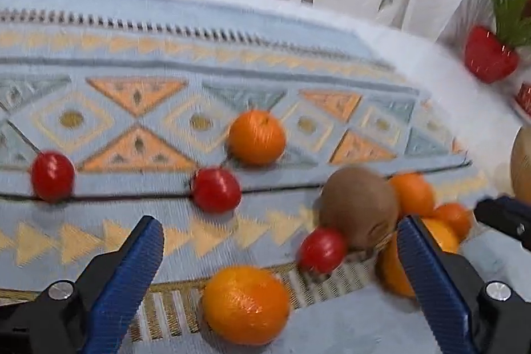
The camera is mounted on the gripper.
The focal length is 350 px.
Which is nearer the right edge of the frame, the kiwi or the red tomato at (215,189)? the kiwi
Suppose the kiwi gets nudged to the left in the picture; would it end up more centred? yes
